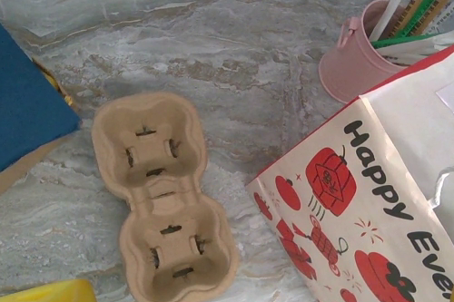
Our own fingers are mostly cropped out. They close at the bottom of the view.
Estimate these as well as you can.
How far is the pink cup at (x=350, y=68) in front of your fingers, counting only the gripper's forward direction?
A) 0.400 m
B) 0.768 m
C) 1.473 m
A
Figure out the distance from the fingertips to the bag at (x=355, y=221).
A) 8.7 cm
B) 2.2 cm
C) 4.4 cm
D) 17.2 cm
D
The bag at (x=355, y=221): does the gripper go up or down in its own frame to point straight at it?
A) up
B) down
B
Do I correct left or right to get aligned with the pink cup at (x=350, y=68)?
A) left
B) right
B
